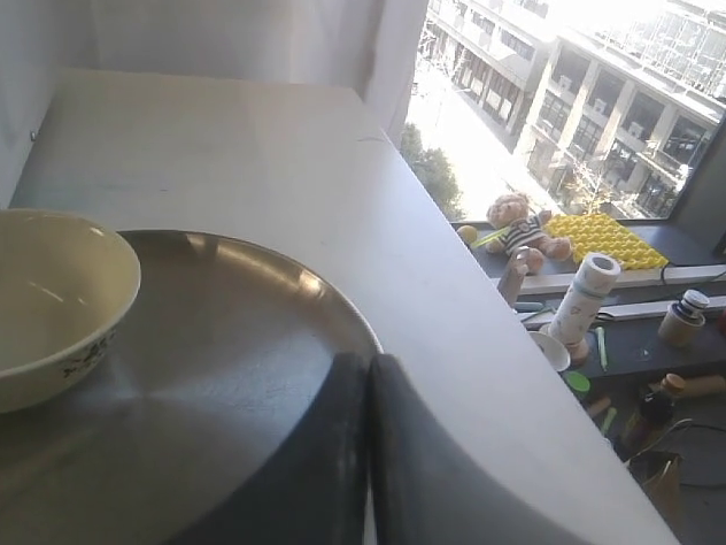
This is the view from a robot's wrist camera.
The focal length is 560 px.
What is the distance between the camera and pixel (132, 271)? Approx. 32.1 cm.
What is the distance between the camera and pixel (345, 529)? Approx. 6.2 cm.
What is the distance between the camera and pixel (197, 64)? Approx. 73.6 cm.
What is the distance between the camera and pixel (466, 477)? Approx. 7.6 cm.
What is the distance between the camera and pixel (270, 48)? Approx. 74.3 cm.
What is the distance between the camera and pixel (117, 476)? Approx. 28.2 cm.
